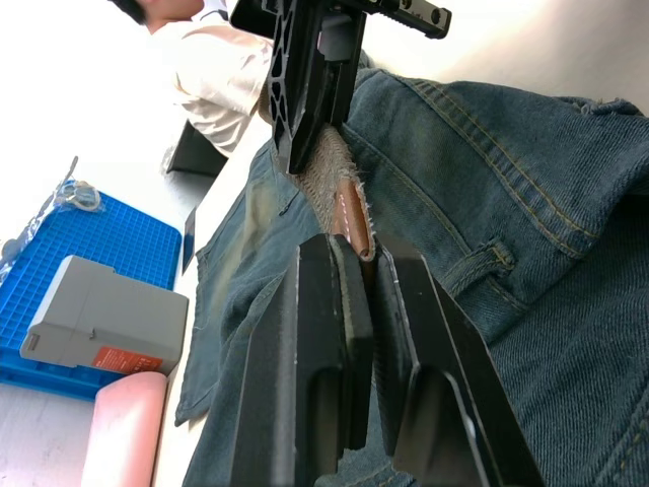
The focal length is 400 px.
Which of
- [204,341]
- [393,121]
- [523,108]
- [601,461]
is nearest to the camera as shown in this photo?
[601,461]

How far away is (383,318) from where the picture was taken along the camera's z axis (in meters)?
0.070

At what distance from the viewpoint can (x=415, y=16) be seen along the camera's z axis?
18.8cm

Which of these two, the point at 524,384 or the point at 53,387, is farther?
the point at 53,387

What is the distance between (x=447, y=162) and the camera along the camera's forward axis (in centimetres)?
21.6

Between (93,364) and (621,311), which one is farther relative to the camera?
(93,364)

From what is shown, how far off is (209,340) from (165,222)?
1.376ft

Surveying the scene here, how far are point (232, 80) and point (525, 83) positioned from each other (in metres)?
0.815

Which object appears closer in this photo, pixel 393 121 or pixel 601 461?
pixel 601 461

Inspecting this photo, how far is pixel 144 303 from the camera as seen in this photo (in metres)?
0.535

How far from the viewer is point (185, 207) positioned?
35.84 inches

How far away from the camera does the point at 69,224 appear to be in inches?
25.18

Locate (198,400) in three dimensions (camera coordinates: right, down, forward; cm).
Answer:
(-12.9, 16.3, 40.3)

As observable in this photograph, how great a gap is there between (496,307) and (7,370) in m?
0.580

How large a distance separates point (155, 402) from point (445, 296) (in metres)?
0.524

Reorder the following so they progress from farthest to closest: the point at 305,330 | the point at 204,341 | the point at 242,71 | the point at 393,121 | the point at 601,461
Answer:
the point at 242,71 → the point at 204,341 → the point at 393,121 → the point at 601,461 → the point at 305,330

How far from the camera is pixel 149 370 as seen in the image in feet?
1.720

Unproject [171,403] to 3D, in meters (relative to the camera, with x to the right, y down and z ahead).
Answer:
(-0.189, 0.202, 0.487)

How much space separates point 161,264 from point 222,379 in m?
0.448

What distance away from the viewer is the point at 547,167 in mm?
168

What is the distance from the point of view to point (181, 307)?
0.569m

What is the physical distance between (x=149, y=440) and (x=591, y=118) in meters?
0.525

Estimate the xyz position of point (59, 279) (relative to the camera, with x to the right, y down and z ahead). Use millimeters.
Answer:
(-329, 48, 485)
